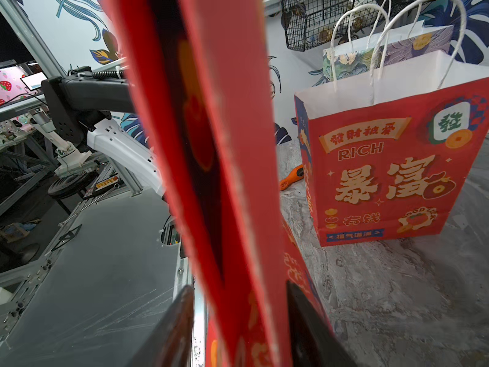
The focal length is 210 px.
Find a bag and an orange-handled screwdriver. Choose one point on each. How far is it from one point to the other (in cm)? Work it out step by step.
Bag: at (393, 130), depth ~ 26.4 cm
Orange-handled screwdriver: at (291, 180), depth ~ 58.1 cm
Offset across the image ~ 8.1 cm
Depth offset = 58.1 - 26.4 = 31.7 cm
Straight-line distance = sqrt(offset across the image**2 + depth offset**2) = sqrt(8.1**2 + 31.7**2) = 32.7 cm
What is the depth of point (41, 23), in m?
0.530
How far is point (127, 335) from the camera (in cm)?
39.8
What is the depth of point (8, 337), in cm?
46.9
